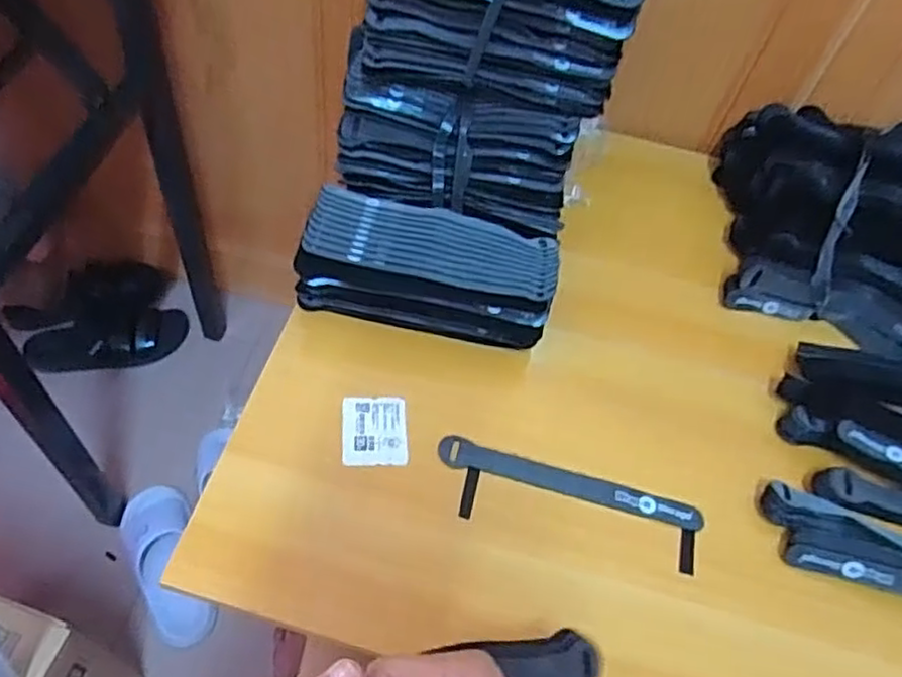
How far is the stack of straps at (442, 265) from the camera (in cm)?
55.1
